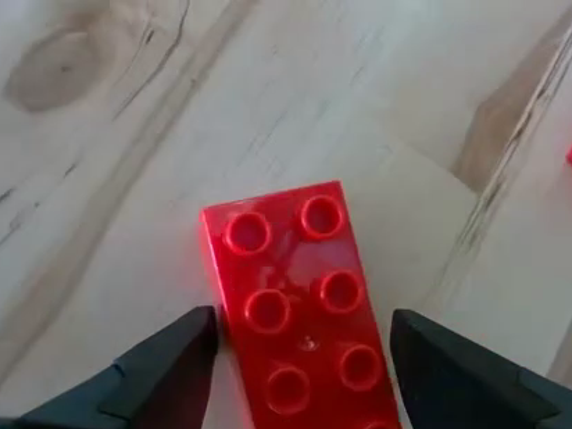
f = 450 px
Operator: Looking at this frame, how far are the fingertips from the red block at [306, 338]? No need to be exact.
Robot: Around 2 centimeters, I'd say.
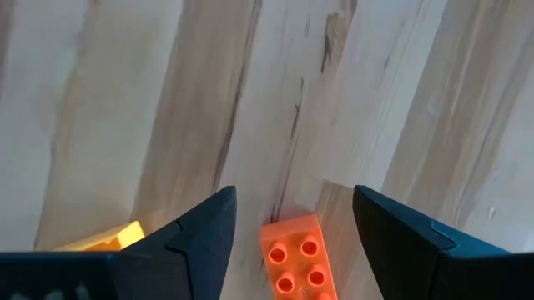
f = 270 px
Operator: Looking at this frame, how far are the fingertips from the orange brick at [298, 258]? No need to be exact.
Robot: Around 4 centimeters, I'd say.
